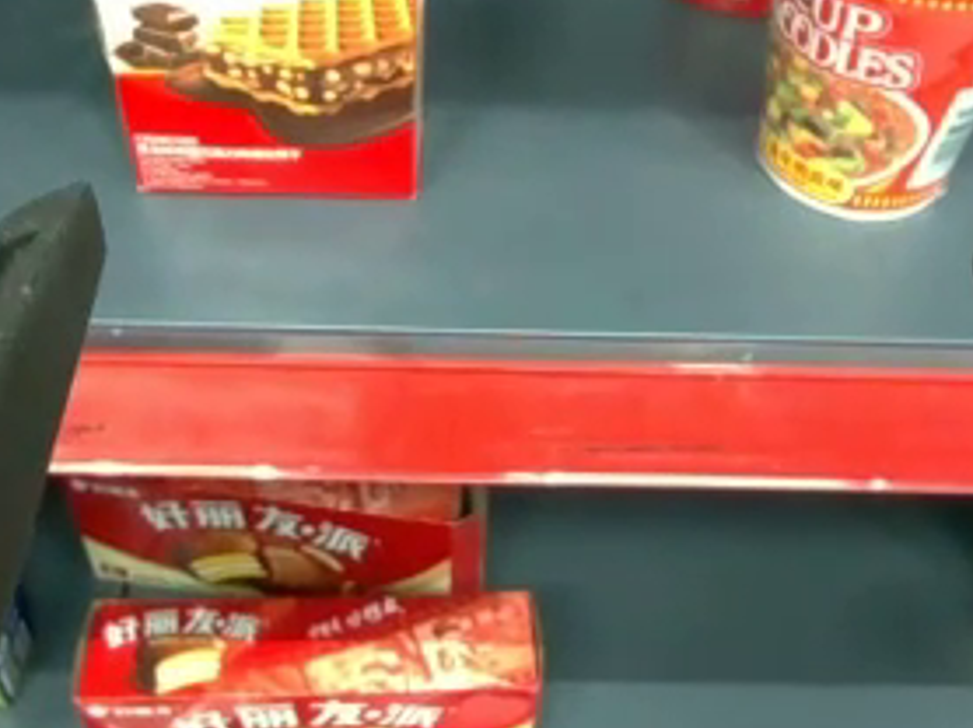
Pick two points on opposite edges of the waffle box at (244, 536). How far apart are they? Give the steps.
Actual size ≈ 24.4 cm
Opposite edges: (81, 533), (479, 542)
Size in the image = √((479 - 81)² + (542 - 533)²) = 398 px
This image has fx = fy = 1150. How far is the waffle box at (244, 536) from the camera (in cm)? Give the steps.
Distance = focal length × actual size / size in the image = 1150 × 24.4 / 398 = 70.5 cm
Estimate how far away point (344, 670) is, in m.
0.598
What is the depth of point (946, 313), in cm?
36.3
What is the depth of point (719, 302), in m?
0.363
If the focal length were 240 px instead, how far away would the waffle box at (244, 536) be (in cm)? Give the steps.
Distance = focal length × actual size / size in the image = 240 × 24.4 / 398 = 14.7 cm
